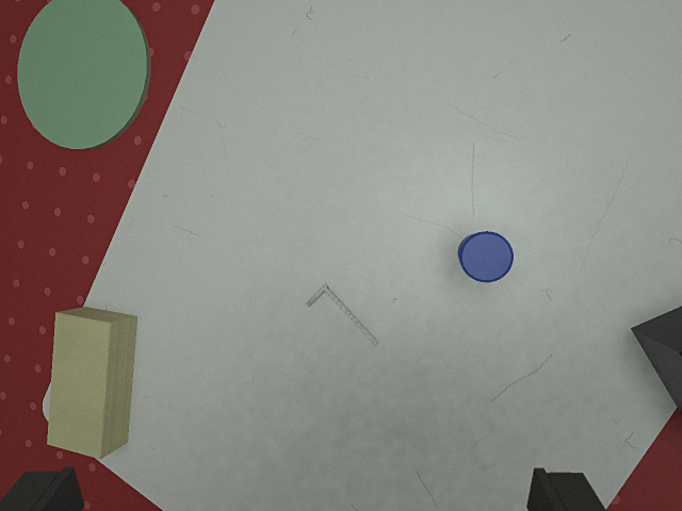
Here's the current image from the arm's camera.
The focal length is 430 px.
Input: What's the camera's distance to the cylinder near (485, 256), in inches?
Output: 6.8
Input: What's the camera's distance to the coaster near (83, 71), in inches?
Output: 11.3
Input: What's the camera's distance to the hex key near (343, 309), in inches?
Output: 9.7
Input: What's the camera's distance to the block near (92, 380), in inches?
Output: 10.5
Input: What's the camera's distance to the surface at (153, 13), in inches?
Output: 10.9
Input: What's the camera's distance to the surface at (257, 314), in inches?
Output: 10.4
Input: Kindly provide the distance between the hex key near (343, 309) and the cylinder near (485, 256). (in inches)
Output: 3.8
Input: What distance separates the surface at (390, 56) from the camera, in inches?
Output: 9.4
